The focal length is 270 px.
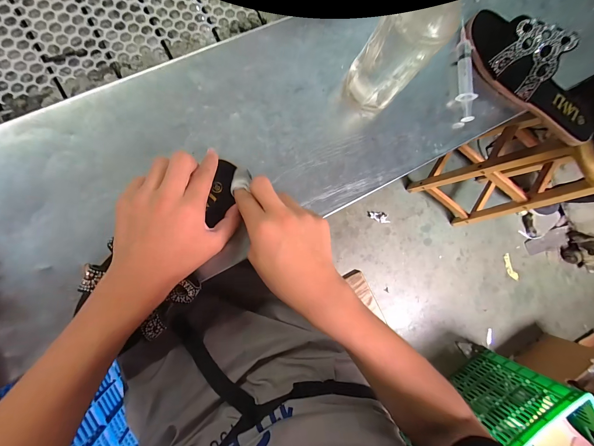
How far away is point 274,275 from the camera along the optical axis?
259 millimetres

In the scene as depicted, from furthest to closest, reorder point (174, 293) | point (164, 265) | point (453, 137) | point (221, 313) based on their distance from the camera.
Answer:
point (221, 313) → point (453, 137) → point (174, 293) → point (164, 265)

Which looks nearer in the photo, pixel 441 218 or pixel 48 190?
pixel 48 190

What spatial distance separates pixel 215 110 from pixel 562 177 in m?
1.417

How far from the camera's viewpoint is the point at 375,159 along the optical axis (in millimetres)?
363

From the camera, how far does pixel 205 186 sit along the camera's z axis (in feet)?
0.899

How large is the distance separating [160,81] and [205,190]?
0.478 feet

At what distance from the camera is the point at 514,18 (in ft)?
1.259

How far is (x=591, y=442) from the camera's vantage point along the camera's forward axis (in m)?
0.871

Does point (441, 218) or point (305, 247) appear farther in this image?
point (441, 218)

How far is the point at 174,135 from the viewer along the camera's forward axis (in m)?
0.317

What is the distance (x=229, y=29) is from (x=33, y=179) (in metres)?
0.292

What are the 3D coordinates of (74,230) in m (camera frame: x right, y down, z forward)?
(-0.246, 0.008, 0.300)

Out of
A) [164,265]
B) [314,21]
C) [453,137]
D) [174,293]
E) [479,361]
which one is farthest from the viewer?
[479,361]

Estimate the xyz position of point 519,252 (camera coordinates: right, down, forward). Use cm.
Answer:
(104.8, 13.8, 126.7)

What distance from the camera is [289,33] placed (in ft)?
1.113

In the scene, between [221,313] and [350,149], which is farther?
[221,313]

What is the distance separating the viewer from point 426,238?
1.201 metres

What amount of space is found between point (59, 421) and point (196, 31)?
0.431 metres

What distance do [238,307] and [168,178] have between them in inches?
9.97

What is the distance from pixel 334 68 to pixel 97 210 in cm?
33.5

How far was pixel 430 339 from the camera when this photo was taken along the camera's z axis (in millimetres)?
1174

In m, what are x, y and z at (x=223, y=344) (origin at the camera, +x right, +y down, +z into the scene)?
(-0.110, 0.184, 0.406)
